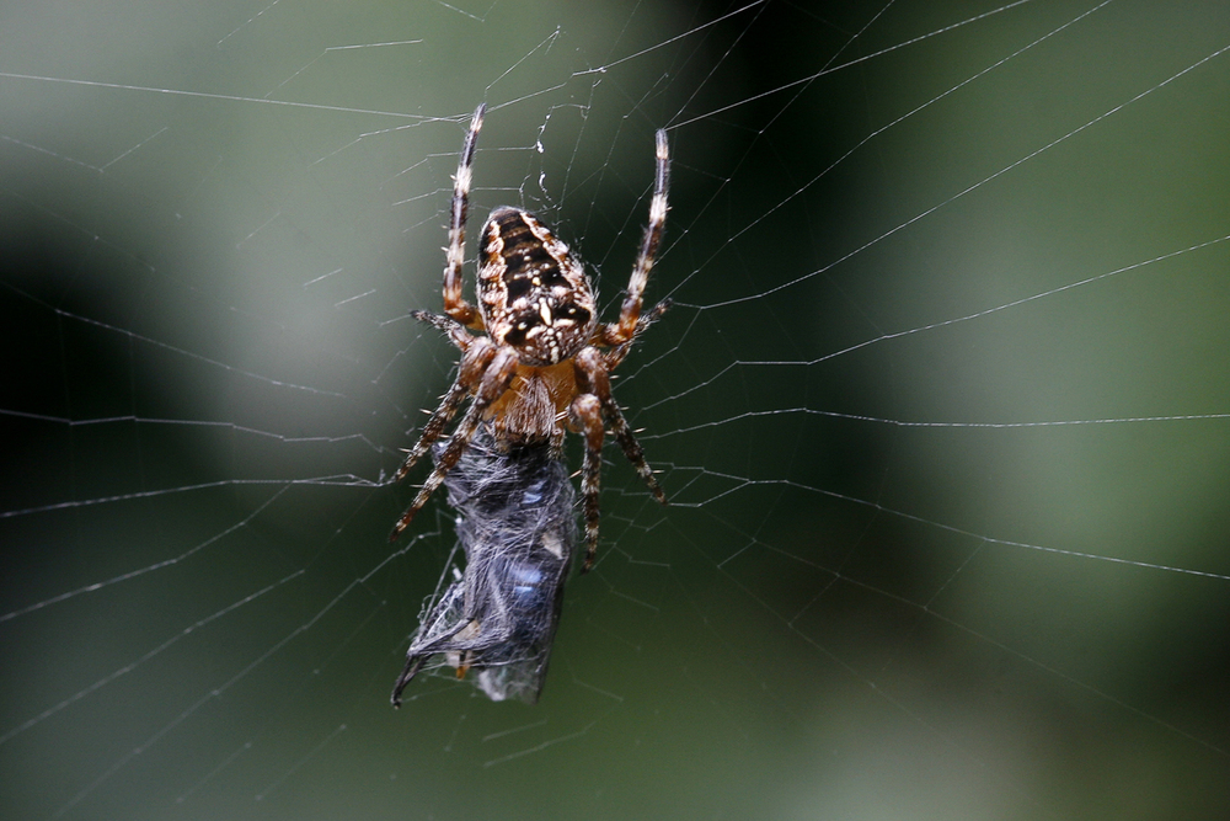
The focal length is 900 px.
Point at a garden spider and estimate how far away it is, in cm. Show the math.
Location: (536, 341)
Opposite edges: (485, 105), (584, 570)
Size in the image = √((584 − 485)² + (570 − 105)²) = 475 px
Actual size ≈ 2.8 cm
Depth = focal length × actual size / size in the image = 900 × 2.8 / 475 = 5.3 cm
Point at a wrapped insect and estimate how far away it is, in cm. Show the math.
Location: (501, 569)
Opposite edges: (484, 692), (523, 446)
Size in the image = √((523 − 484)² + (692 − 446)²) = 249 px
Actual size ≈ 1.5 cm
Depth = focal length × actual size / size in the image = 900 × 1.5 / 249 = 5.4 cm
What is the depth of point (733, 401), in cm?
5.0
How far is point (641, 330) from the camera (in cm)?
5.3
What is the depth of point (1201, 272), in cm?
3.8
